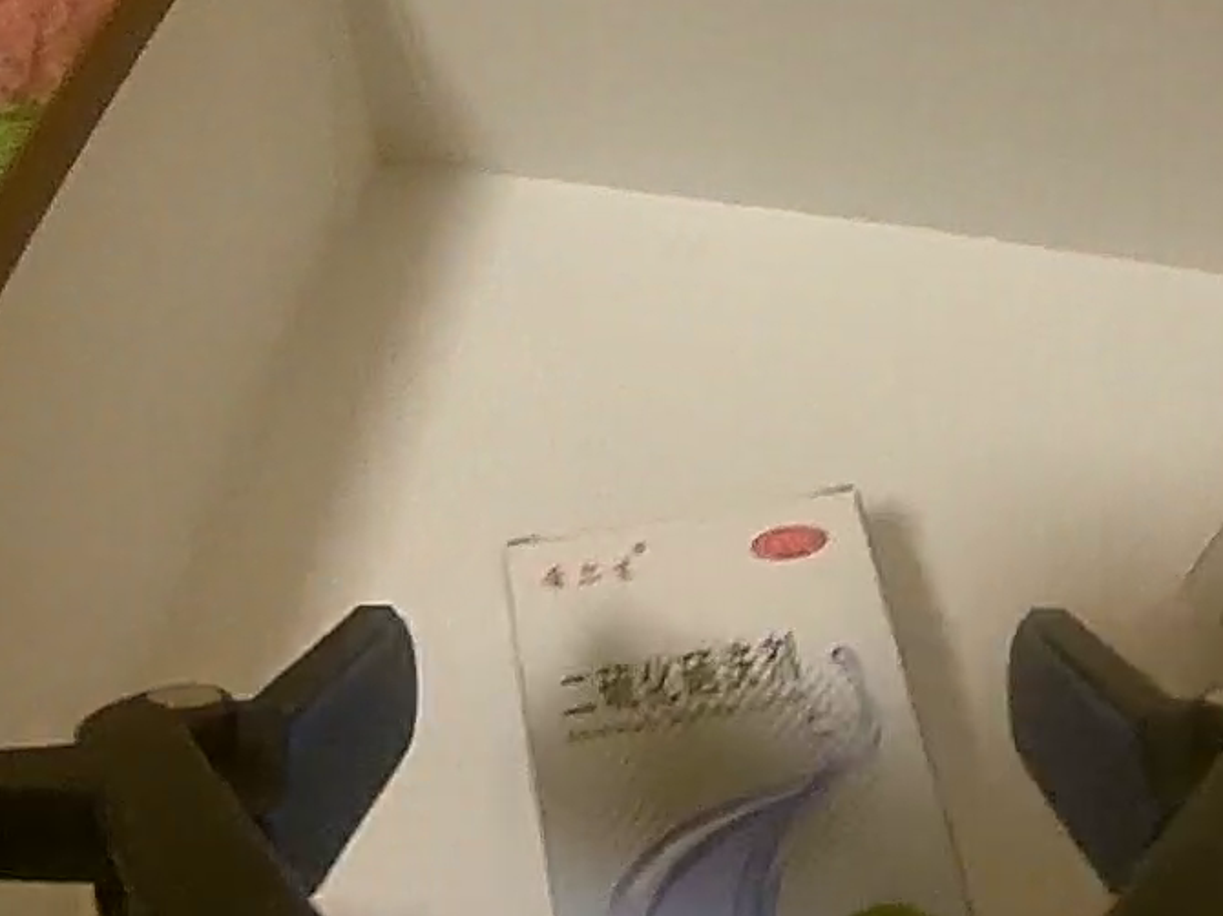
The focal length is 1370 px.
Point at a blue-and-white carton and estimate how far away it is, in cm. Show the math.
Position in the image: (745, 754)
Endpoints: (534, 795), (922, 735)
Span in the image = √((922 - 534)² + (795 - 735)²) = 393 px
Physical span ≈ 6.3 cm
Distance from the camera = focal length · physical span / span in the image = 1370 · 6.3 / 393 = 22.0 cm
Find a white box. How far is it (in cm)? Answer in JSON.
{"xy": [1119, 24], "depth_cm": 26.4}
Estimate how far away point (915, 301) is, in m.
0.315
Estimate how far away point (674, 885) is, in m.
0.197
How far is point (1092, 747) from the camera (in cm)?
11.5
